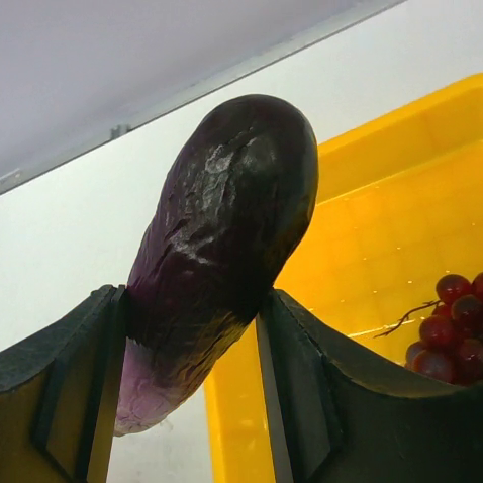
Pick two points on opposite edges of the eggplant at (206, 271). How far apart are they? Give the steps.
True size ≈ 4.0 cm
Endpoints: (144, 234), (261, 304)
Apparent size = √((261 - 144)² + (304 - 234)²) = 136 px
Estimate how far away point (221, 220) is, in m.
0.110
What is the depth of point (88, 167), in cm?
60.1
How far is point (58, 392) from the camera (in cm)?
7.4
